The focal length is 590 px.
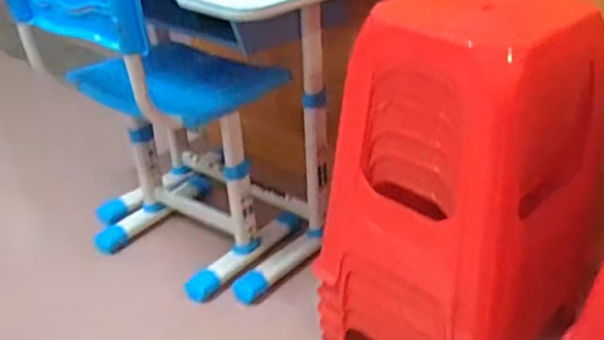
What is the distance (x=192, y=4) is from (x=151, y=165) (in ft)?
1.955

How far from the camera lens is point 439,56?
74.4 centimetres

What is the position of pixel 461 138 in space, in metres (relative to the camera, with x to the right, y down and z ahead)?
(0.208, -0.041, 0.756)

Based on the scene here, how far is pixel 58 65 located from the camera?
7.815 ft

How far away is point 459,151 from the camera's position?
76.3 centimetres

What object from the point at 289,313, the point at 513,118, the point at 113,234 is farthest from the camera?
the point at 113,234

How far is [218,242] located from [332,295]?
477mm

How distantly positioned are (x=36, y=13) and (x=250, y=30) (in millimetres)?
366

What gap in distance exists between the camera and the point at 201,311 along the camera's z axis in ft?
4.125

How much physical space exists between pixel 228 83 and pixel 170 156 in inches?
21.70

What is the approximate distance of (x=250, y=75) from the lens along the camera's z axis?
1.144 m

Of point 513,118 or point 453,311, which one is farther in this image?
point 453,311

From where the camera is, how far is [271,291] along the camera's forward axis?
1.250m

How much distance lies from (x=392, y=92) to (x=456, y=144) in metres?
0.122

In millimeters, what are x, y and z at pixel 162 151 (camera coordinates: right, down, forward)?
(-357, -46, 1609)

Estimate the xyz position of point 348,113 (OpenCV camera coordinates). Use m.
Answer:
(0.071, -0.085, 0.894)

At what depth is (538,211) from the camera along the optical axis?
3.017ft

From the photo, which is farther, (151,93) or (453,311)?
(151,93)

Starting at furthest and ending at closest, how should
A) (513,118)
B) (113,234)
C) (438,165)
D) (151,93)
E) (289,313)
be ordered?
(113,234) → (289,313) → (151,93) → (438,165) → (513,118)

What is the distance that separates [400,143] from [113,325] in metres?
0.774

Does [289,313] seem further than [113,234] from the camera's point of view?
No

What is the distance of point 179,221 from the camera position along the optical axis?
1.486 metres

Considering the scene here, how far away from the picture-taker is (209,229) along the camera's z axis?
146.8cm
